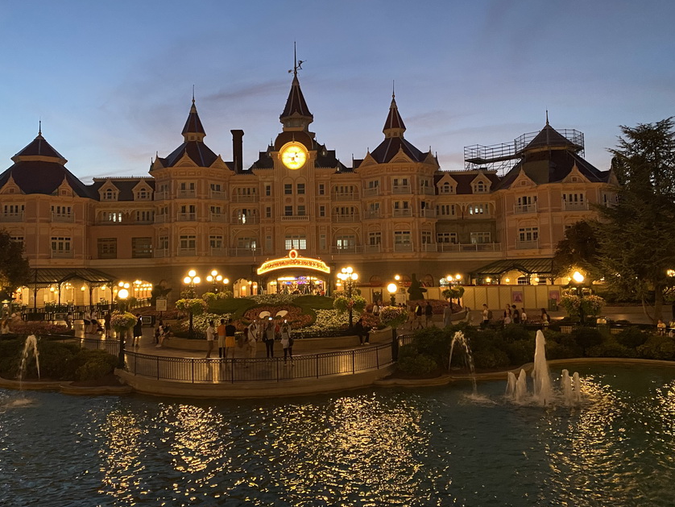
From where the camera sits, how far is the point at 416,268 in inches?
2498

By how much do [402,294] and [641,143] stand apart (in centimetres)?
2217

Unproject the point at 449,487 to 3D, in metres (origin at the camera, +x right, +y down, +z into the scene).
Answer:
(2.43, 5.11, 13.20)

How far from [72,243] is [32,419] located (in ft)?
157

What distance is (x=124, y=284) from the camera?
6082 centimetres

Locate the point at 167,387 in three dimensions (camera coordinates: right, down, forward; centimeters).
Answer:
(-621, 487, 2136)

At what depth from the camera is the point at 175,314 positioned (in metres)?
43.5

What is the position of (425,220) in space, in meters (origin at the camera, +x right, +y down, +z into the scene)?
(9.56, -3.61, 64.52)

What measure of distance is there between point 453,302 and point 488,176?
24.3 meters

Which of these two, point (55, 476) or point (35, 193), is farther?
point (35, 193)

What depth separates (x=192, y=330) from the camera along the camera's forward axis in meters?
31.9

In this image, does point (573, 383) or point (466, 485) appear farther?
point (573, 383)

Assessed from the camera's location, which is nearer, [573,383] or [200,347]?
[573,383]

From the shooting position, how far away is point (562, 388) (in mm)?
22540

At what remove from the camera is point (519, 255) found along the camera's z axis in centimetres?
6233

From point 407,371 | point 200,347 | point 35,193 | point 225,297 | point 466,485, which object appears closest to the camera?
point 466,485

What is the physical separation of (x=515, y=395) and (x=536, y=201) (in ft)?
146

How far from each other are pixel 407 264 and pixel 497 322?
29829 mm

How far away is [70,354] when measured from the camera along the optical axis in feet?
82.1

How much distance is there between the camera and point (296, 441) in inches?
639

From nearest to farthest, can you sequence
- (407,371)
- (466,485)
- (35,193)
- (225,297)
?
1. (466,485)
2. (407,371)
3. (225,297)
4. (35,193)

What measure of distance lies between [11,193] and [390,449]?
57.0 m

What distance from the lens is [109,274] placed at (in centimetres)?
6209
